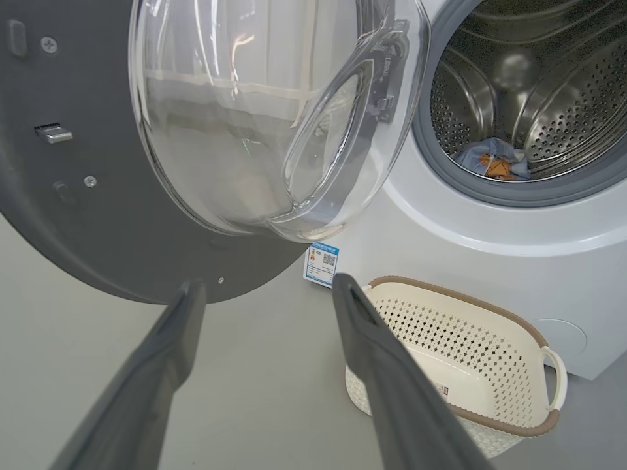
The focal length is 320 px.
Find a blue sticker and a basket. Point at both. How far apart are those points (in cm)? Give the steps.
Blue sticker: at (321, 263), depth ~ 67.7 cm
Basket: at (449, 301), depth ~ 54.4 cm
Difference in the image plane ~ 20.6 cm
Depth difference = 67.7 - 54.4 = 13.3 cm
Distance = sqrt(difference in the image plane**2 + depth difference**2) = sqrt(20.6**2 + 13.3**2) = 24.5 cm
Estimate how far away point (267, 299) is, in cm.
69.7
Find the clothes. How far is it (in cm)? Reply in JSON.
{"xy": [491, 163], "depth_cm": 58.2}
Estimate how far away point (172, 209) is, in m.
0.252
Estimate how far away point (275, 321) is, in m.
0.649
